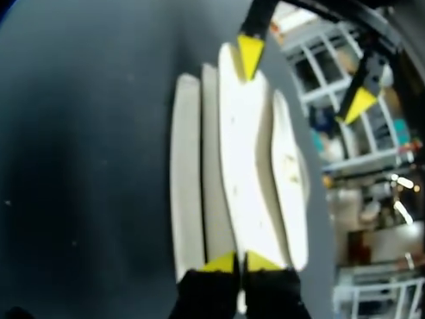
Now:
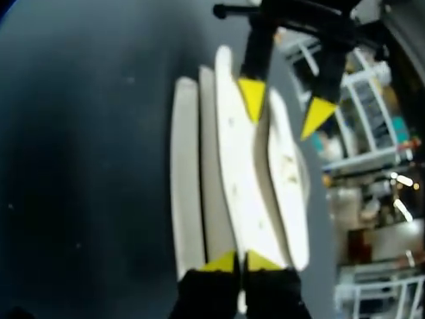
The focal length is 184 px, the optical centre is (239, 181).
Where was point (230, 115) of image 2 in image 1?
[232, 112]
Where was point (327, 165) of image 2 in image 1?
[327, 165]
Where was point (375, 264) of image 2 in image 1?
[374, 265]
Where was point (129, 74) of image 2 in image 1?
[130, 72]
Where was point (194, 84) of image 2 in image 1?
[196, 81]
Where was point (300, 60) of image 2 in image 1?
[302, 61]
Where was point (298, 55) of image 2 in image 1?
[300, 56]
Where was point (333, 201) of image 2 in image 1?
[333, 202]
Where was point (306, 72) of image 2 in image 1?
[308, 73]
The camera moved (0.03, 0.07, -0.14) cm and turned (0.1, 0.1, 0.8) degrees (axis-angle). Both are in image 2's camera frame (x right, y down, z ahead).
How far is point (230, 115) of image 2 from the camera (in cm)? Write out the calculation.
Match in image 1: (232, 112)
Lens distortion: small
With the camera's turn undone = (232, 112) rotated by (-0.1, -0.1, -0.8) degrees = (231, 112)
Shift in y = 112 - 115 = -3 px, too small to triangulate
Depth by eye ~ 12.1 cm
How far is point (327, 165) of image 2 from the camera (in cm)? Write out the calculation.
Match in image 1: (327, 165)
Lens distortion: too large to triangulate
Depth by eye ~ 242.8 cm
